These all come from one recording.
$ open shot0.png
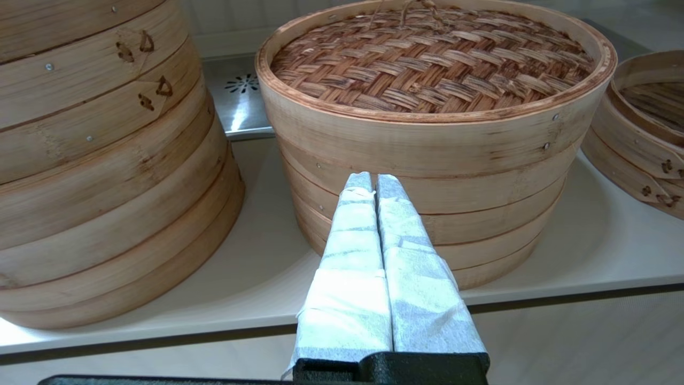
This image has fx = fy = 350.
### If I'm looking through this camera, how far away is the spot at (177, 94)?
The camera sees the spot at (177, 94) at a depth of 28.2 centimetres.

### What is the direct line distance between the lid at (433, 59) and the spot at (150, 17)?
The Euclidean distance from the lid at (433, 59) to the spot at (150, 17) measures 20.6 centimetres.

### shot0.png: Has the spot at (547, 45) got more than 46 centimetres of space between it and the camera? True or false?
false

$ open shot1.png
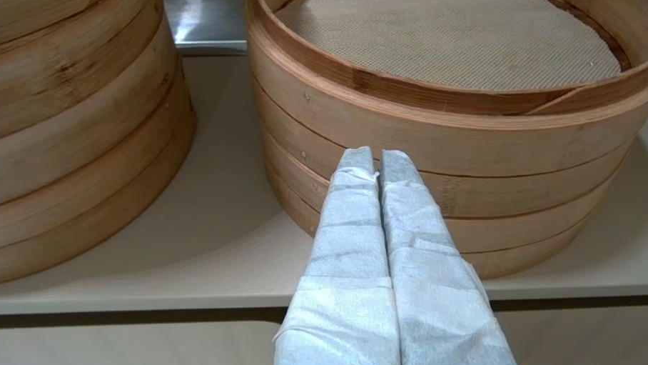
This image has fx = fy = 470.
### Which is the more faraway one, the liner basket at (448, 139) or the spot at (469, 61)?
Of the pair the liner basket at (448, 139) and the spot at (469, 61), the one farther out is the spot at (469, 61).

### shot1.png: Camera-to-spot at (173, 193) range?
The depth at the spot at (173, 193) is 36.2 centimetres.

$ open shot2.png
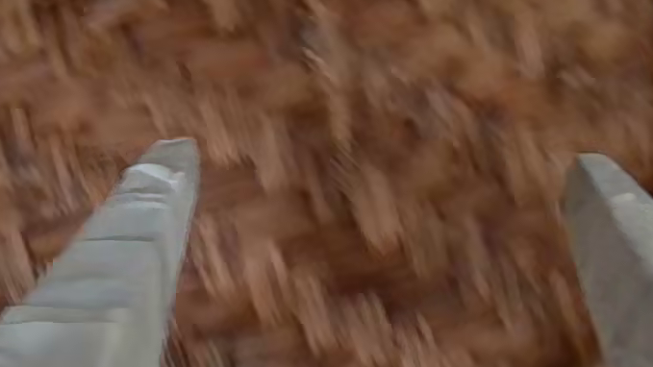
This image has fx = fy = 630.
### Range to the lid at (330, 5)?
The lid at (330, 5) appears at a camera distance of 21.0 centimetres.

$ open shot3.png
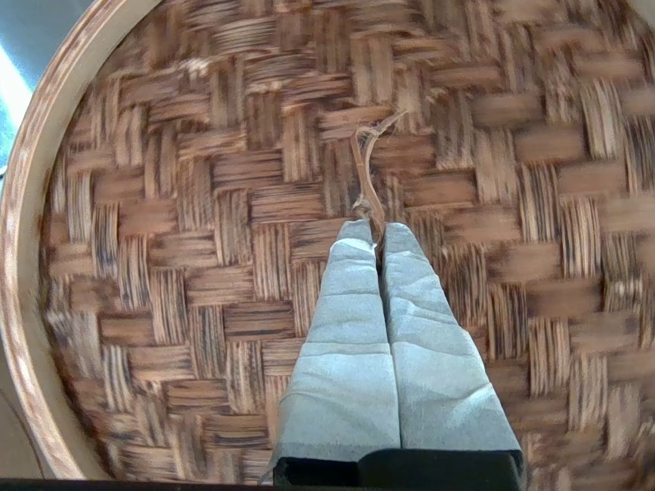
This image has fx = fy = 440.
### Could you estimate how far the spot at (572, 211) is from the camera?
In this image, the depth of the spot at (572, 211) is roughly 16.0 centimetres.

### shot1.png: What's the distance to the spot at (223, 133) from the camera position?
Along the camera's viewing axis, the spot at (223, 133) is 40.3 centimetres out.

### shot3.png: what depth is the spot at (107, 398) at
Relative to the camera, the spot at (107, 398) sits at a depth of 19.1 centimetres.

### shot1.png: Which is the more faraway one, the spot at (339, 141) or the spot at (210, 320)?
Between the spot at (339, 141) and the spot at (210, 320), the greater distance from the camera belongs to the spot at (210, 320).

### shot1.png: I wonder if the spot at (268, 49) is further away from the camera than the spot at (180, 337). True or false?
false

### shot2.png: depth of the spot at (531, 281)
The estimated depth of the spot at (531, 281) from the camera is 22.0 centimetres.

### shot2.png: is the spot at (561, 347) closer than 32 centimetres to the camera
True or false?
true

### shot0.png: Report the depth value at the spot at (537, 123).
The spot at (537, 123) appears at a camera distance of 19.8 centimetres.

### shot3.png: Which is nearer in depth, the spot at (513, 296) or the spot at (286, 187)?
When the spot at (513, 296) and the spot at (286, 187) are compared by distance to the camera, the closer is the spot at (513, 296).

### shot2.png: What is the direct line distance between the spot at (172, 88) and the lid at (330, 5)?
As the crow flies, the spot at (172, 88) to the lid at (330, 5) is 5.9 centimetres.

